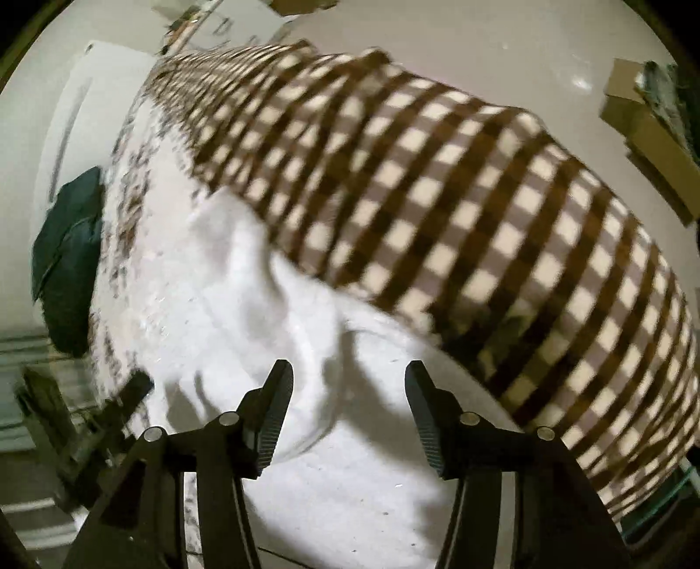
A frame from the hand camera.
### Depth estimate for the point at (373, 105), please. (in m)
0.162 m.

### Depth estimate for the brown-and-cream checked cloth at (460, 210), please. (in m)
0.141 m.

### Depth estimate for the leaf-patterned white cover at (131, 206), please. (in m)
0.444 m.

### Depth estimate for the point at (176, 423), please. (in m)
0.306 m.

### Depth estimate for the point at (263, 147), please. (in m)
0.205 m.

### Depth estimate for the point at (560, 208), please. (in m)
0.114 m.

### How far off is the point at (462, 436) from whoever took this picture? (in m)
0.067 m.

